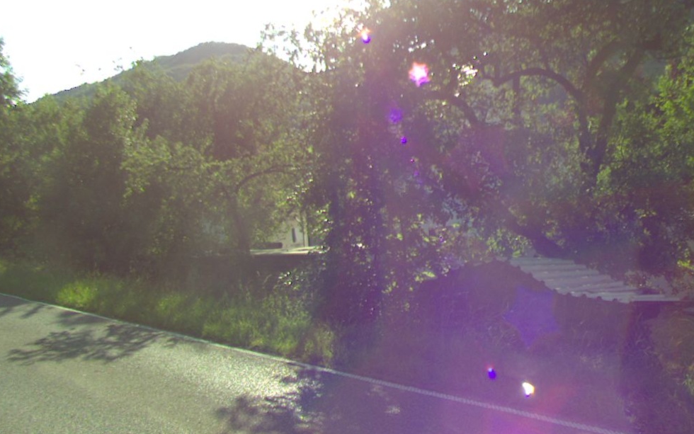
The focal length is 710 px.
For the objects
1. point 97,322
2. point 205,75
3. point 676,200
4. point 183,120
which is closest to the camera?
point 97,322

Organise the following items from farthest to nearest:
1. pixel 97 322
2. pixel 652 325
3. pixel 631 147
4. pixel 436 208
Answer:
pixel 631 147 > pixel 97 322 > pixel 436 208 > pixel 652 325

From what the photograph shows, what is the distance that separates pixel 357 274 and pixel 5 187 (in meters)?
19.3

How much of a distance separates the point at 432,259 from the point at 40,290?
24.9 ft

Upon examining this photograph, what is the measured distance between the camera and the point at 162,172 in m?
12.5

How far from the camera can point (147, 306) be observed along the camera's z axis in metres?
10.5

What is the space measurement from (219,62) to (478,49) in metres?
14.5

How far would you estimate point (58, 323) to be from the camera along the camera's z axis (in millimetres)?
10112

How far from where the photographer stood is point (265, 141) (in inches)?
957

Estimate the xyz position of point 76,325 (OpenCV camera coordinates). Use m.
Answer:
(-3.49, 1.37, 9.69)

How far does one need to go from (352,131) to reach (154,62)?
1753 cm

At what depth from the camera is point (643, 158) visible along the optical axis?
1120 centimetres

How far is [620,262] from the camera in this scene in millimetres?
10189

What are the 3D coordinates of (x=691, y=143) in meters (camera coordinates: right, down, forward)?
(5.40, -1.12, 10.55)

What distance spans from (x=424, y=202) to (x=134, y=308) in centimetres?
454

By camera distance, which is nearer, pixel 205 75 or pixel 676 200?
pixel 676 200

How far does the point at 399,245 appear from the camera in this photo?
9.45 meters

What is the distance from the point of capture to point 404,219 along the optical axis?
11.4 metres

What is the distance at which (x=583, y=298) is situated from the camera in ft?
26.7

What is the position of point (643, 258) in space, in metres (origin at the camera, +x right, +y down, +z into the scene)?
(4.38, 0.59, 10.03)

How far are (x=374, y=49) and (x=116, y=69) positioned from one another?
63.8 ft

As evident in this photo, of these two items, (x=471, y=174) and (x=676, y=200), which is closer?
(x=471, y=174)

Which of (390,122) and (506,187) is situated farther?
(390,122)
